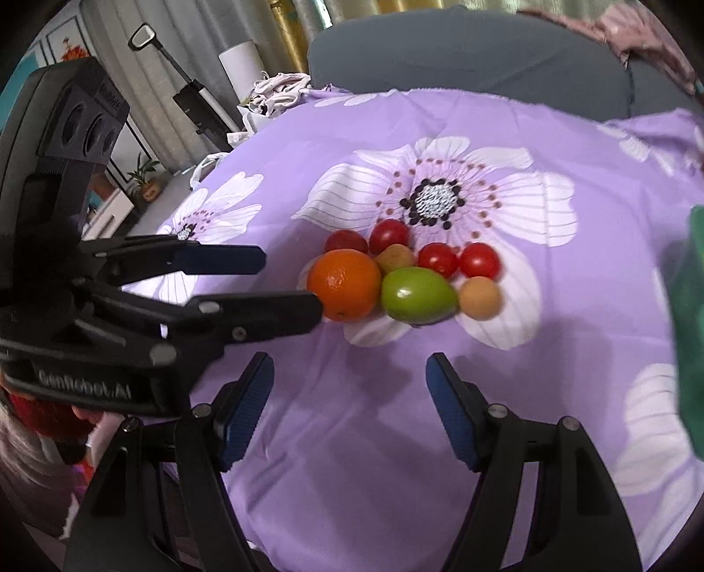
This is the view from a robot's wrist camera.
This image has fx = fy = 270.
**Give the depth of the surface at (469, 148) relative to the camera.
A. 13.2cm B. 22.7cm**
B. 22.7cm

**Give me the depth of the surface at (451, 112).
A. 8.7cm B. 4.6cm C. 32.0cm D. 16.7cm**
C. 32.0cm

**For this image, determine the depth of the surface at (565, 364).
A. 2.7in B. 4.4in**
B. 4.4in

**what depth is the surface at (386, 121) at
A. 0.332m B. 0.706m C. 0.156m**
A. 0.332m

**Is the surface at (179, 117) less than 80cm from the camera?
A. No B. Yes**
A. No

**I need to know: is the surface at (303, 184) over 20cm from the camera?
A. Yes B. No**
A. Yes

